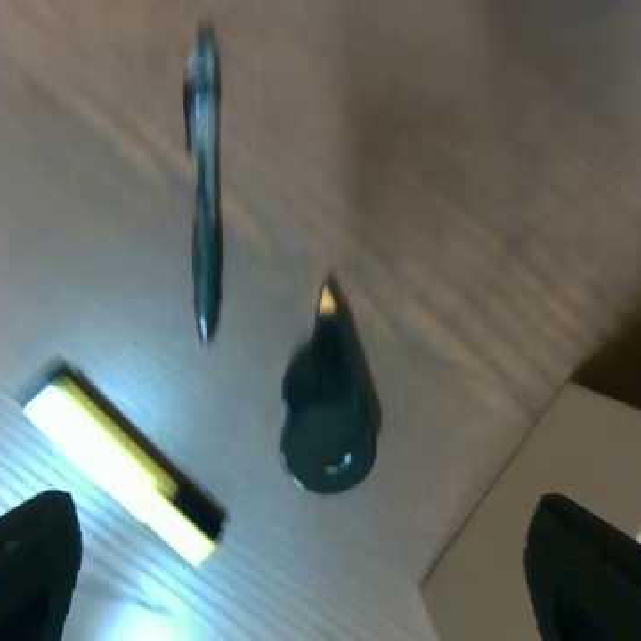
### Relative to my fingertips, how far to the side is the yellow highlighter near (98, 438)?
93 millimetres left

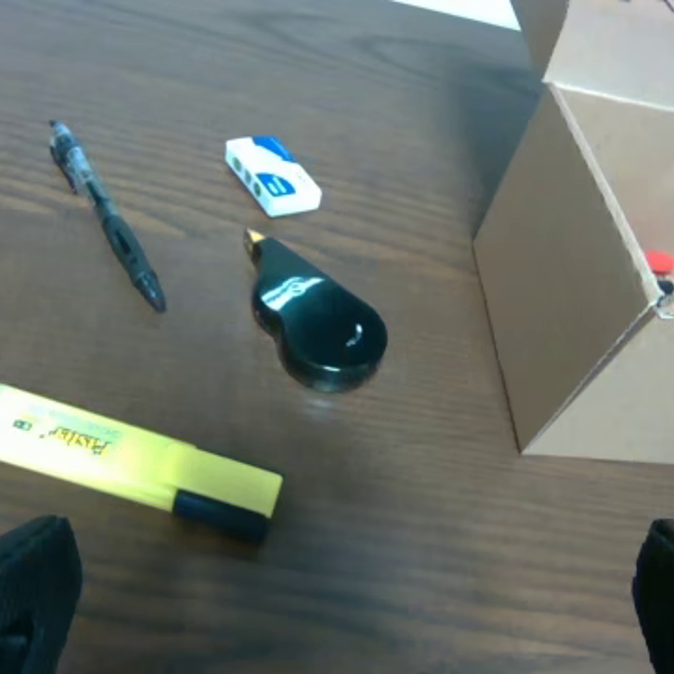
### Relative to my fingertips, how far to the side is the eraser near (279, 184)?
38 millimetres left

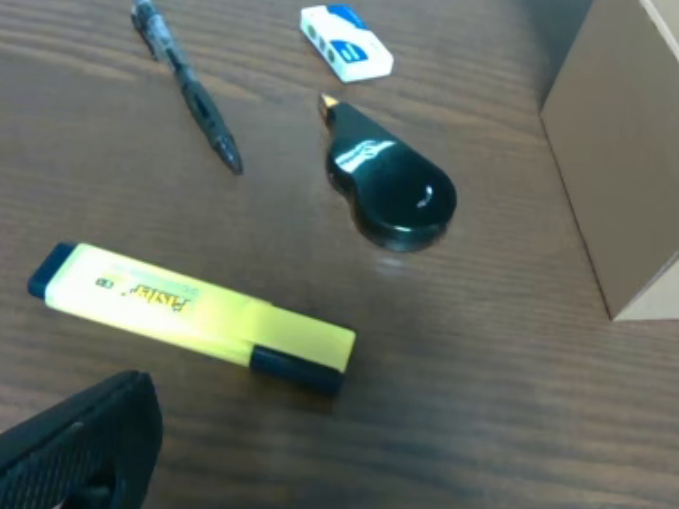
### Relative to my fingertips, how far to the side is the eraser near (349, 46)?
40 millimetres left

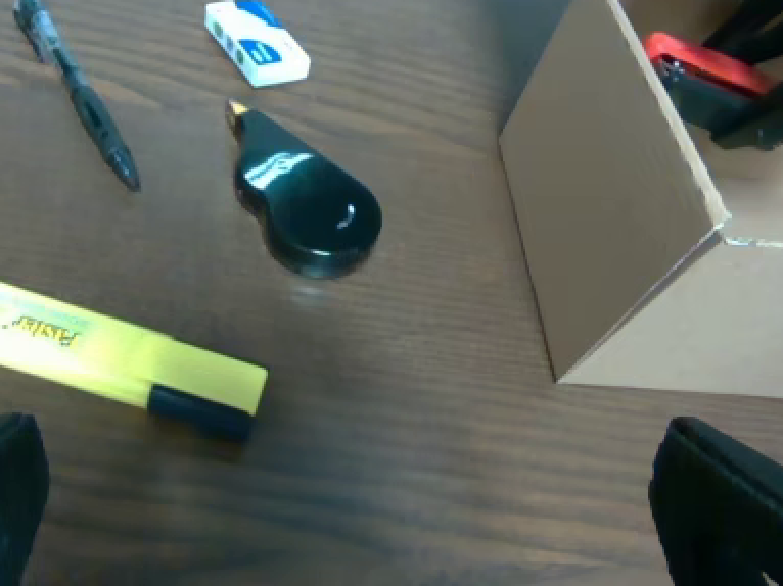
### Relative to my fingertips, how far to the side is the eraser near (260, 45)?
40 millimetres left

